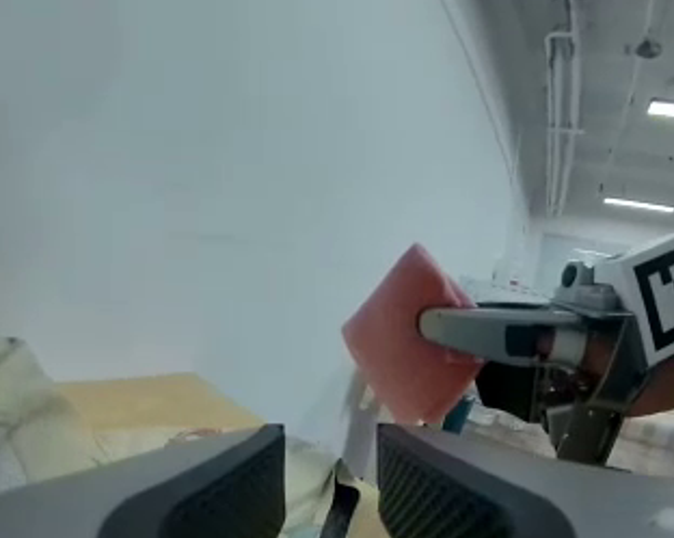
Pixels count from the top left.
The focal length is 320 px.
Say whether point (340, 48) is located less than 200 cm from the camera that shot this. Yes
Hey, which is nearer the camera, point (376, 256) or point (325, 9)? Point (325, 9)
Am I right that point (571, 76) is closer to the camera than point (554, 245), or not? Yes
What's the z-distance of point (128, 316) from the camera, in cm? 42.4 cm
What's the spatial distance between point (554, 245) and point (340, 48), in cm? 482.4 cm
